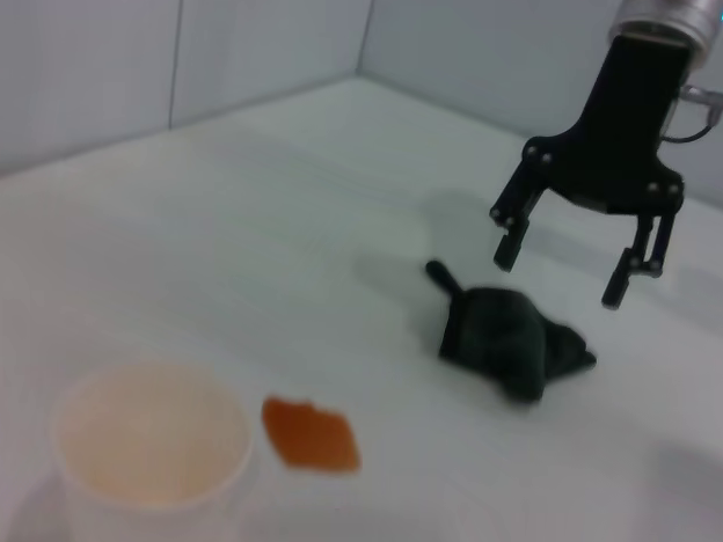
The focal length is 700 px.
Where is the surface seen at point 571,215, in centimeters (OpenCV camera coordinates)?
(21.7, -5.7, 73.3)

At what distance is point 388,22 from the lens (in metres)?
0.95

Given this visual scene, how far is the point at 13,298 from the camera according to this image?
42.0cm

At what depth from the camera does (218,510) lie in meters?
0.33

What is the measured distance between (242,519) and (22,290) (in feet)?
0.68

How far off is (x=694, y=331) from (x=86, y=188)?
0.50m

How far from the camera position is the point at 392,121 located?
85.5 centimetres

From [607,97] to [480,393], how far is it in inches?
7.59

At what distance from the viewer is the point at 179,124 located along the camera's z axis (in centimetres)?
69.4

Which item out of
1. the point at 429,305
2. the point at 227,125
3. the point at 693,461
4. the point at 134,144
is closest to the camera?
the point at 693,461

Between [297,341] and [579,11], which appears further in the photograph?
[579,11]

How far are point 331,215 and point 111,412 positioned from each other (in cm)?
35.3

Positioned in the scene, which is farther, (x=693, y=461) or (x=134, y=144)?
(x=134, y=144)

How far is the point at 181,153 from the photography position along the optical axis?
641 millimetres

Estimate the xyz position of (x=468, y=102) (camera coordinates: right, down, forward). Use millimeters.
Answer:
(142, -225, 945)

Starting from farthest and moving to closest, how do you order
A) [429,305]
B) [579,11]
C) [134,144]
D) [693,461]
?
1. [579,11]
2. [134,144]
3. [429,305]
4. [693,461]

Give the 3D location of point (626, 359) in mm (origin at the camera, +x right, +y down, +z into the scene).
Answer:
(194, 65, 523)

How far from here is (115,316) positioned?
1.401 feet

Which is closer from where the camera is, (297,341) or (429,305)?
(297,341)

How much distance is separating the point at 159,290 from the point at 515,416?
9.44 inches

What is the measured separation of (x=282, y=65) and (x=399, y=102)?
0.591 ft

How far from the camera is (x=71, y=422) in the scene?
264mm

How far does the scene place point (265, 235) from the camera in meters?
0.55
